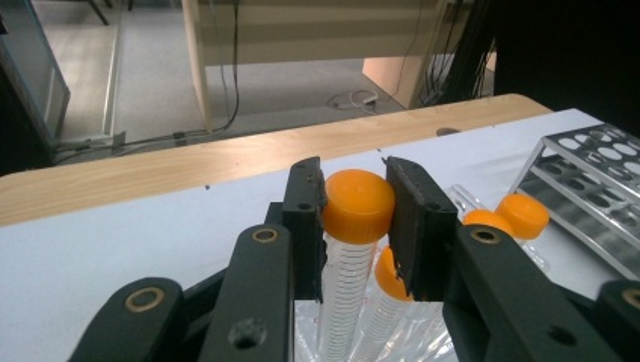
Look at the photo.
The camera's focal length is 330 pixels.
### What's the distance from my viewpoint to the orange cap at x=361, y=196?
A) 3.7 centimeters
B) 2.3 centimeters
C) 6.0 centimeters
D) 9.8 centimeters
D) 9.8 centimeters

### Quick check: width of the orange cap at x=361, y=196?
1.9 centimeters

